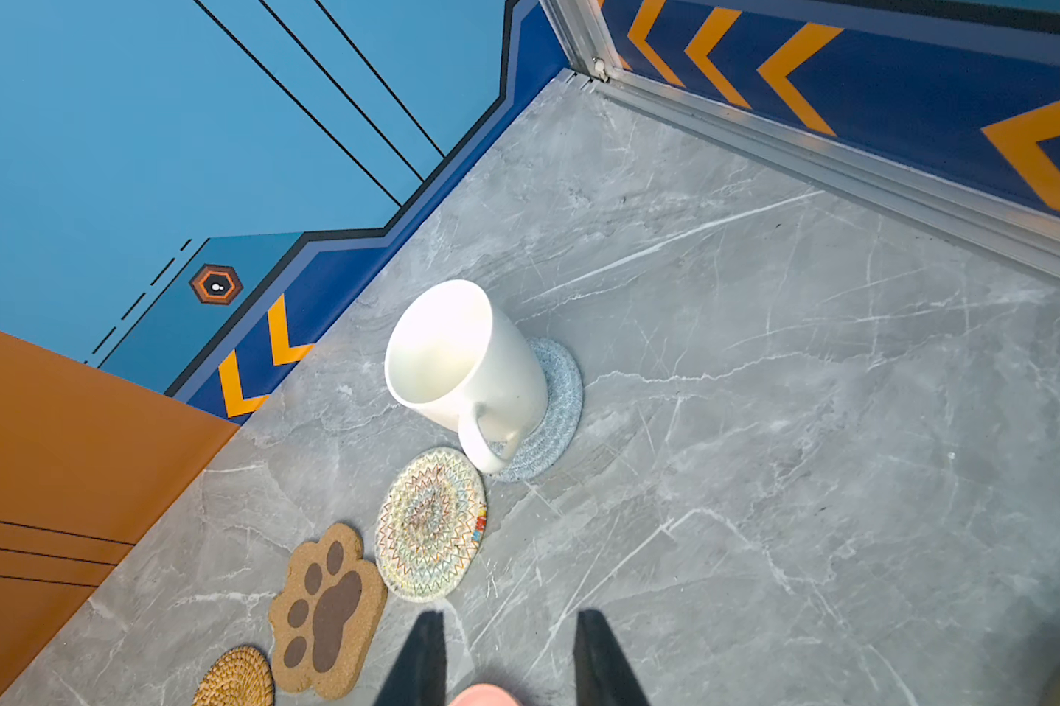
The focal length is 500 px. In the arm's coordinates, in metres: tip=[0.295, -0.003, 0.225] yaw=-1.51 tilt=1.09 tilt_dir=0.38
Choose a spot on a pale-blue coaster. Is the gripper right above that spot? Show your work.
Pale-blue coaster: pixel (555, 414)
Spot straight below the gripper: (734, 651)
Gap right in the image ≈ -0.092 m
Gap up in the image ≈ 0.143 m
Image right, in the arm's axes = (cos(yaw), sin(yaw)) = (cos(-1.51), sin(-1.51)) = (0.061, -0.998)
Image up, in the arm's axes = (-sin(yaw), cos(yaw)) = (0.998, 0.061)
Move = gap right × image right + gap up × image up = -0.092 × (0.061, -0.998) + 0.143 × (0.998, 0.061) = (0.137, 0.101) m
Goal = tip + move = (0.295, -0.003) + (0.137, 0.101) = (0.432, 0.098) m
Length of the move = √(0.137² + 0.101²) = 0.170 m
Lined up (within 0.02 m)? 0.170 ≥ 0.02, so no
